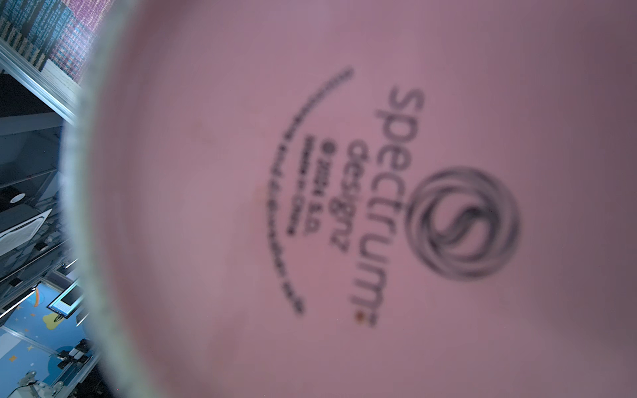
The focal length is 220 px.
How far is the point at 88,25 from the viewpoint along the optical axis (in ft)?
1.737

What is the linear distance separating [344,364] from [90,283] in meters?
0.095

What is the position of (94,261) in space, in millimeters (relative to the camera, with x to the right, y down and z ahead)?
(-84, 23, 85)

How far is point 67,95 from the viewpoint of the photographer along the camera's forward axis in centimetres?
58.0

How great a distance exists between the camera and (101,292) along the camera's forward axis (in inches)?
3.19

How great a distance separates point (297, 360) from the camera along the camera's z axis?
0.066m

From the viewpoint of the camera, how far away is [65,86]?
576 millimetres

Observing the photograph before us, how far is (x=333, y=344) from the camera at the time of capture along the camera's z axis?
67mm

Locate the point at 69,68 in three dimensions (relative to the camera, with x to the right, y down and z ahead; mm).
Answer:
(-621, -302, 564)

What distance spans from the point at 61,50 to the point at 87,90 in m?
0.753

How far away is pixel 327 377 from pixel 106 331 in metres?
0.077

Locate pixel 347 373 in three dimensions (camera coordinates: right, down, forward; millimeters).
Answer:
(9, 47, 64)

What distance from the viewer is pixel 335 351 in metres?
0.066

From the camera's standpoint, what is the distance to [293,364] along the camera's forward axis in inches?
2.59

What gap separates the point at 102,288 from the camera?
0.081 m
